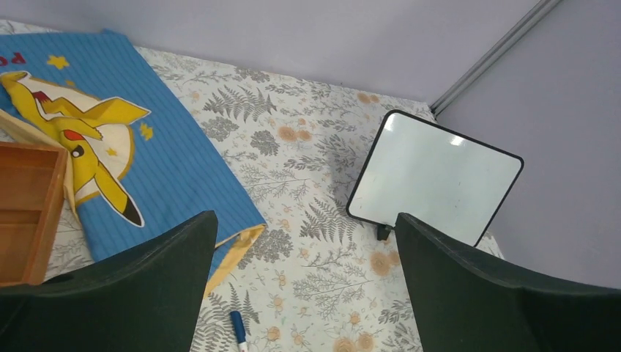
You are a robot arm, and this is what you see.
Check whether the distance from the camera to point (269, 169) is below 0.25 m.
No.
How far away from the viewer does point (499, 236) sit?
0.816 m.
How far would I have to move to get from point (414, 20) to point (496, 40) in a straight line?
0.271 m.
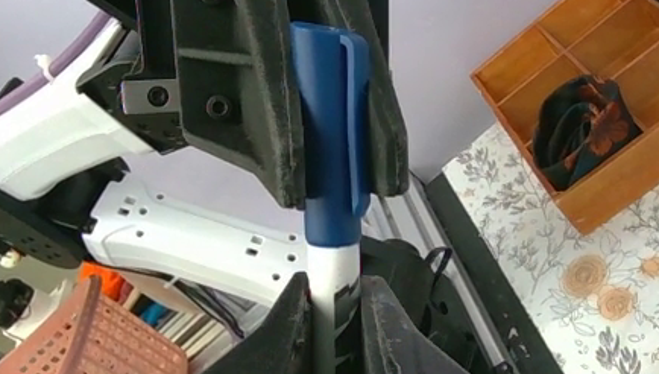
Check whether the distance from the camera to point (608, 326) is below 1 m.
Yes.
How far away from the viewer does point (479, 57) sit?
0.745 m.
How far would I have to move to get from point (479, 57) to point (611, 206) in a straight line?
0.278 m.
